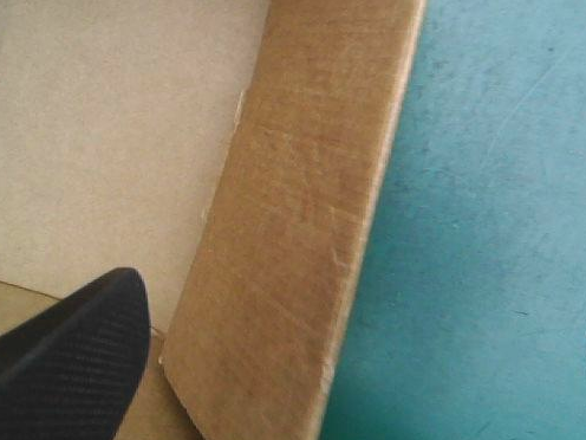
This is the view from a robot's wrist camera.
how far to the box at pixel (199, 63) from gripper tips in each direction
Answer: Left by 8.0 centimetres, then up by 1.8 centimetres, then forward by 17.2 centimetres.
